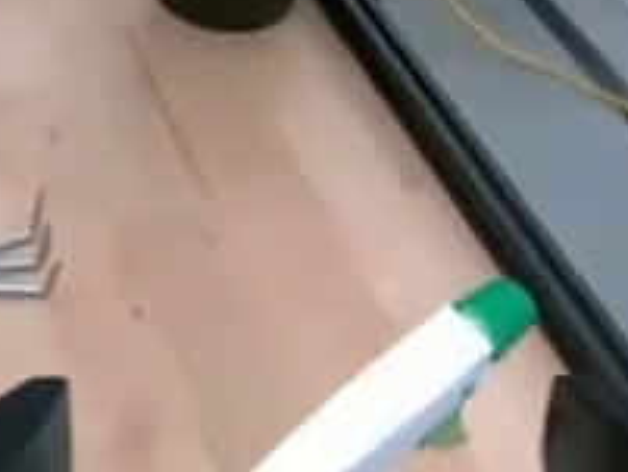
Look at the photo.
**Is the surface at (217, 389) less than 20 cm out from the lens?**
No.

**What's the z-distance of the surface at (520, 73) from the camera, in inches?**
Roughly 81.3 in from the viewpoint.

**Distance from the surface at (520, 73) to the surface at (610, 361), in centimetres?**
About 171.1 cm.

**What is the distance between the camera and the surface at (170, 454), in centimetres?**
It's about 36.9 cm away.

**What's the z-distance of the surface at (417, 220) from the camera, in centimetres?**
I'd say 47.9 cm.

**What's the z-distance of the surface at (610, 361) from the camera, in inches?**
The camera is 16.6 in from the surface at (610, 361).

